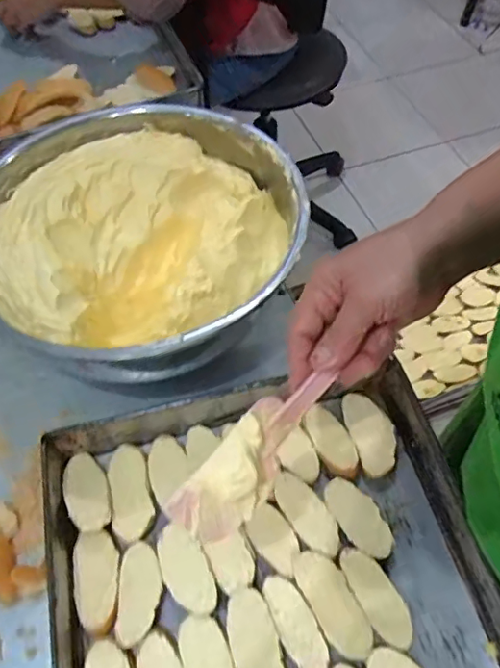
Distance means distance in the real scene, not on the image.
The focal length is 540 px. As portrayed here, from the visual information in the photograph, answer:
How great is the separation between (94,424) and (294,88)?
91.2 cm

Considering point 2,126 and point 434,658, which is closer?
point 434,658

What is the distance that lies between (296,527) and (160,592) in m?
0.137

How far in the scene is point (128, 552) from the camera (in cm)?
49.8

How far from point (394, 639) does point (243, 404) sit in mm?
249

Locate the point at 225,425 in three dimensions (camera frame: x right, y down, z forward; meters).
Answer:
(-0.026, 0.098, 0.575)

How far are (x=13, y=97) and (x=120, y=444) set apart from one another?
56.9 centimetres

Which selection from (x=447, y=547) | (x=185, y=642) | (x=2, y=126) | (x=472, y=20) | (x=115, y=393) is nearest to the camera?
(x=185, y=642)

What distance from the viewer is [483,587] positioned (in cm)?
44.9

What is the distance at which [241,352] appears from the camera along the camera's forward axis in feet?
2.019

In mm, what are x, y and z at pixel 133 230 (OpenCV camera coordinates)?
(-136, -120, 627)

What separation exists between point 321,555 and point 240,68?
3.059 feet

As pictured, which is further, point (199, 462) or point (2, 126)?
point (2, 126)

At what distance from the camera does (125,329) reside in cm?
62.9

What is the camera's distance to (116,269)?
607mm

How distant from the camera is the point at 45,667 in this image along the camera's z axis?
46.3 centimetres

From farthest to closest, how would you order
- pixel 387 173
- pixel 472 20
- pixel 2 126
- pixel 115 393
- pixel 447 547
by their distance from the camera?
pixel 472 20 > pixel 387 173 > pixel 2 126 > pixel 115 393 > pixel 447 547

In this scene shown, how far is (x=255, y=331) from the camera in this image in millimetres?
613

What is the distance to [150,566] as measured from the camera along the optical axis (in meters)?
0.492

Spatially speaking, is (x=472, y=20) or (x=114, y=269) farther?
(x=472, y=20)

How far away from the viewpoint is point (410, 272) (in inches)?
12.68

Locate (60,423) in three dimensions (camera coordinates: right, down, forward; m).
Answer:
(-0.207, 0.097, 0.584)

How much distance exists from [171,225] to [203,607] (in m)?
0.415
